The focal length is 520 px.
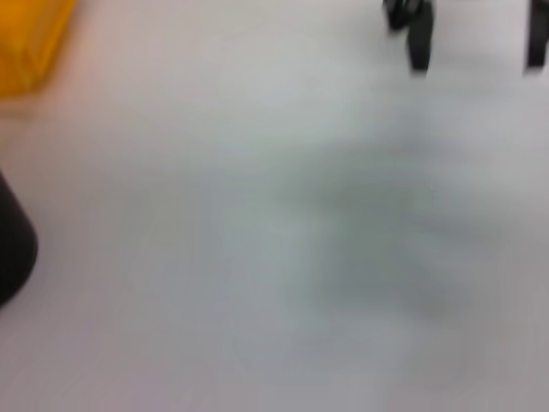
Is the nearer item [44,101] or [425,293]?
[425,293]

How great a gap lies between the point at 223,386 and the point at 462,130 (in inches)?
9.60

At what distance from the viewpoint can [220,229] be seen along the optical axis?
31.3 centimetres

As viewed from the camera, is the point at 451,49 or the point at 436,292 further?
the point at 451,49

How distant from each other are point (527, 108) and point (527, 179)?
0.07 m

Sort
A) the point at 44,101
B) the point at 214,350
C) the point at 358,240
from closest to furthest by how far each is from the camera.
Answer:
the point at 214,350 → the point at 358,240 → the point at 44,101

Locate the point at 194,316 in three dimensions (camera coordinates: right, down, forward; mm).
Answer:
(-40, 58, 281)

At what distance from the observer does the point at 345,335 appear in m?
0.28

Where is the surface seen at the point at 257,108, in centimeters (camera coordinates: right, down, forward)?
(-0.8, -7.1, 37.1)

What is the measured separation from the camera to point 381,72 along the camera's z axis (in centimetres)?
40.2

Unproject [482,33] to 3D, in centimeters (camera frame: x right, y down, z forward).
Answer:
(17.8, -14.5, 43.8)

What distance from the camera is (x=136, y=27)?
0.41m

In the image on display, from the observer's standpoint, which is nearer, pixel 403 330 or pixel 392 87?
pixel 403 330

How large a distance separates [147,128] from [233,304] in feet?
0.46

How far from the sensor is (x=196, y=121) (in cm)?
36.0

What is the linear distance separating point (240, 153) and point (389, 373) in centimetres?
16.5

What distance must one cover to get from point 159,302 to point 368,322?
11.4 centimetres

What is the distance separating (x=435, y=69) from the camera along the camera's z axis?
0.41 meters

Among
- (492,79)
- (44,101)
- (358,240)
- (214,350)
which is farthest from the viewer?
(492,79)

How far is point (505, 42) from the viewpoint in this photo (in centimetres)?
43.5

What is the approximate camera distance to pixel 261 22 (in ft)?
1.39

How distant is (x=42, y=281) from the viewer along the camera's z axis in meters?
0.29

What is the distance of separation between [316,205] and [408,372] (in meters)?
0.11
